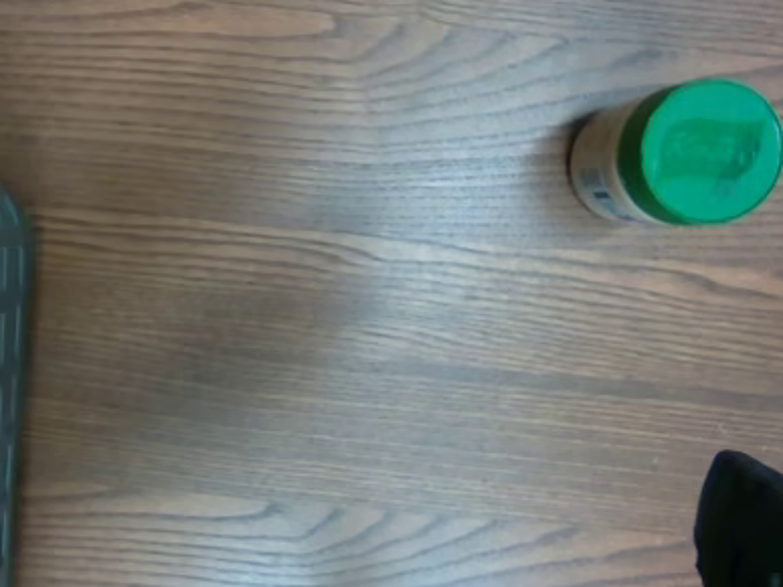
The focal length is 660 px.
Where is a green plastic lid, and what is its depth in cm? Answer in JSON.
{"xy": [703, 142], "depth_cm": 29.3}
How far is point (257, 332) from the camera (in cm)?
38.5
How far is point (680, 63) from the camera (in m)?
0.373
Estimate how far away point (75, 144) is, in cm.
37.7
